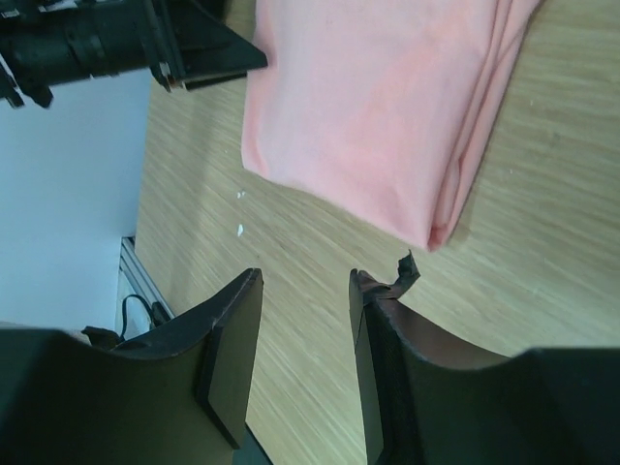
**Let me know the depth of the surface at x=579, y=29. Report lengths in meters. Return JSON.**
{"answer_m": 0.192}

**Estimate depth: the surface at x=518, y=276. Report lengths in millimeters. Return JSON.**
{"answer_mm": 222}

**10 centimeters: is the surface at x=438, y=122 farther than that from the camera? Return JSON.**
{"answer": true}

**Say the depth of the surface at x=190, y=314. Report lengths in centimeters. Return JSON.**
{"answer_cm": 9.5}

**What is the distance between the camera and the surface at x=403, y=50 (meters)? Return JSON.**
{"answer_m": 0.239}

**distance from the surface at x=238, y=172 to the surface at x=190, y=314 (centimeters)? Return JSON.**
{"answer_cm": 36.4}

